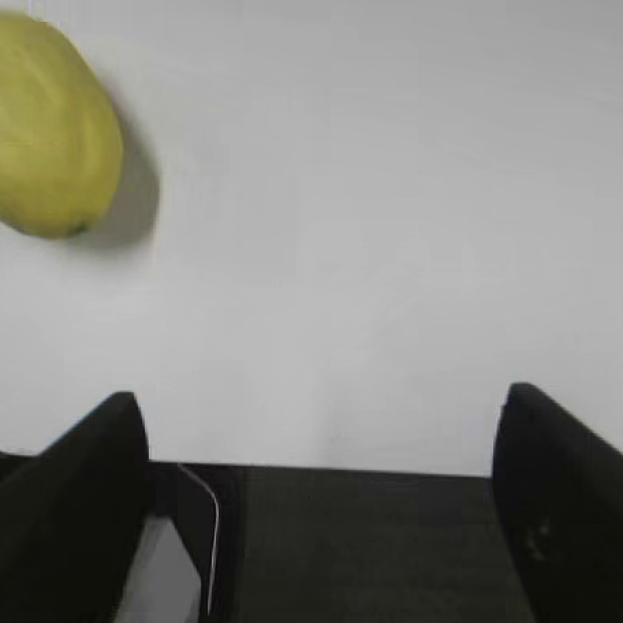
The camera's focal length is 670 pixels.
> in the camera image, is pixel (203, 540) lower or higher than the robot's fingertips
lower
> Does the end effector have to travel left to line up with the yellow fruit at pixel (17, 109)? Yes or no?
yes
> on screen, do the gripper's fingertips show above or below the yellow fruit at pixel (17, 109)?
below
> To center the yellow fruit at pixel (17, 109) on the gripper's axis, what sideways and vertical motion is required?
left by 4.0 in; up by 1.5 in
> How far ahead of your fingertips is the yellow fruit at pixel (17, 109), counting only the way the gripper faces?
5.5 in
